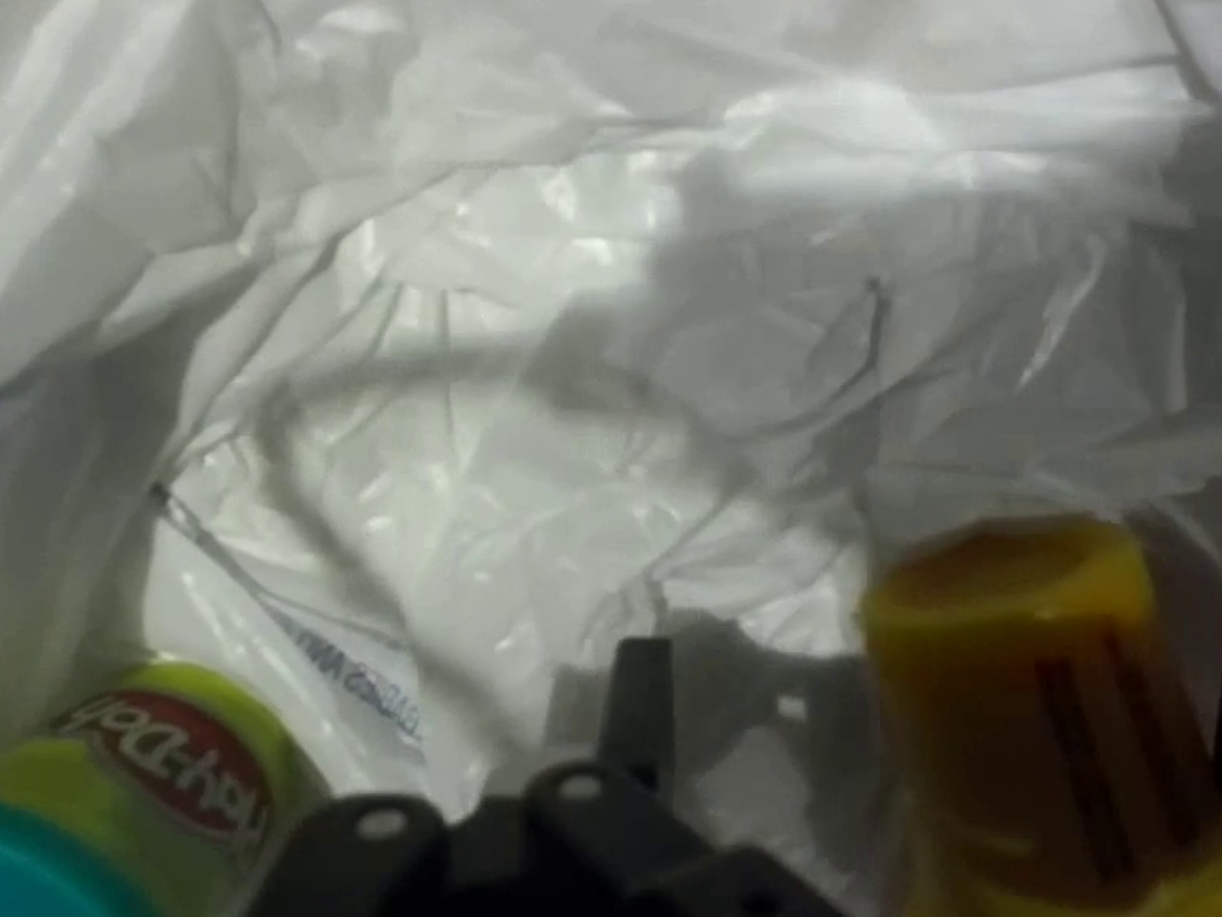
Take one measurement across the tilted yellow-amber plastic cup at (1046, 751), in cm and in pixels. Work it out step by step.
Real span ~ 3.7 cm
Edges: (896, 773), (1199, 730)
Span in the image = sqrt((1199 - 896)**2 + (773 - 730)**2) = 306 px
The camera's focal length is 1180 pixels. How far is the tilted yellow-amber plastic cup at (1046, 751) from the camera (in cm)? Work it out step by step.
Depth = focal length * real span / span in the image = 1180 * 3.7 / 306 = 14.3 cm
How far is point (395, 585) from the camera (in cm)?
18.2
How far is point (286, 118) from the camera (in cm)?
14.7
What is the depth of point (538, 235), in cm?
16.0
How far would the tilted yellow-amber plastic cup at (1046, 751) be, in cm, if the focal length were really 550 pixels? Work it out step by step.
Depth = focal length * real span / span in the image = 550 * 3.7 / 306 = 6.7 cm
